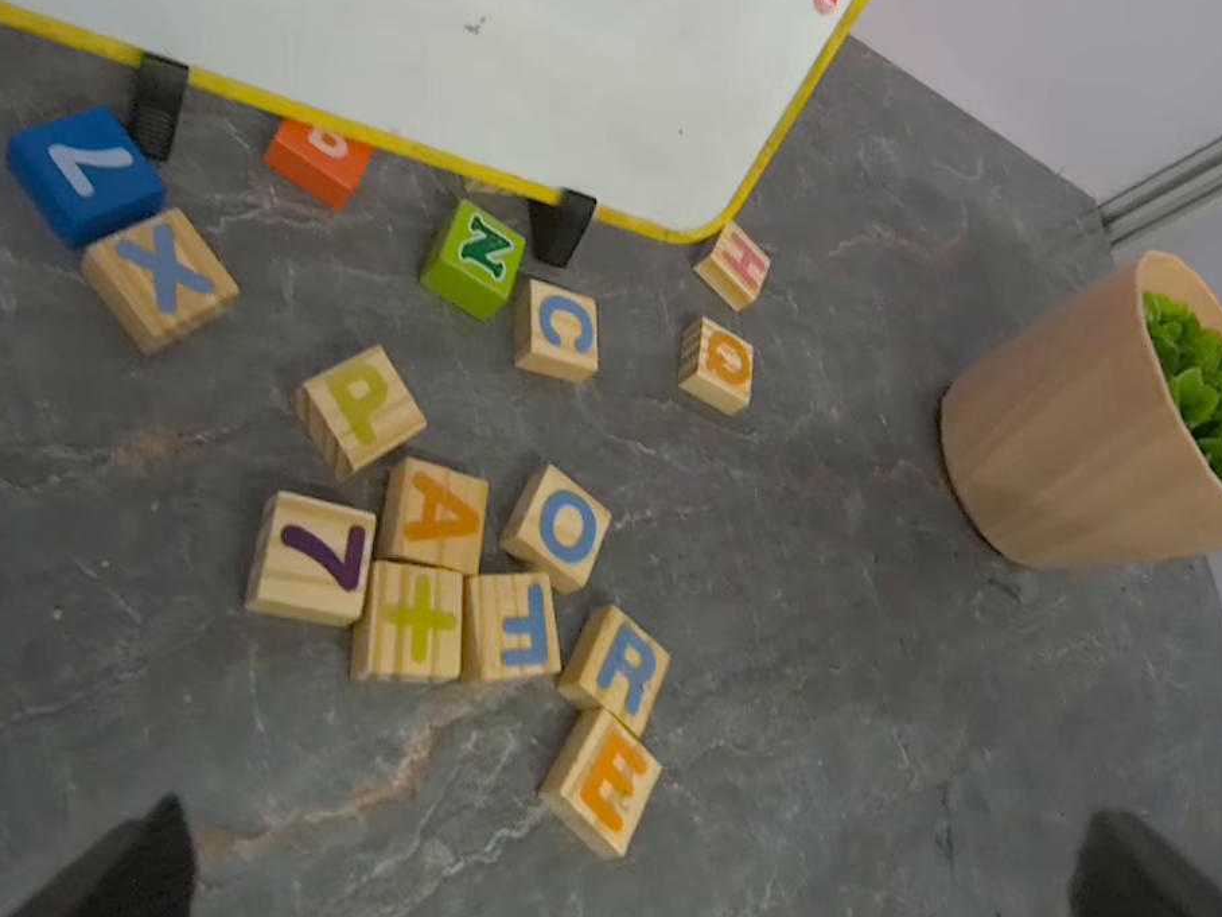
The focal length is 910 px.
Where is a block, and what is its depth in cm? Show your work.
Pixel: (94, 186)
Opposite edges: (39, 207), (132, 142)
Size in pixels = √((132 - 39)² + (207 - 142)²) = 113 px
True size ≈ 3.1 cm
Distance from the camera = focal length × true size / size in pixels = 910 × 3.1 / 113 = 25.0 cm
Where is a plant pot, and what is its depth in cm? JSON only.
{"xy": [1081, 473], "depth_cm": 42.1}
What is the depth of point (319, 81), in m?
0.302
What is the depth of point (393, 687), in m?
0.271
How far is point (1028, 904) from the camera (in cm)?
39.9
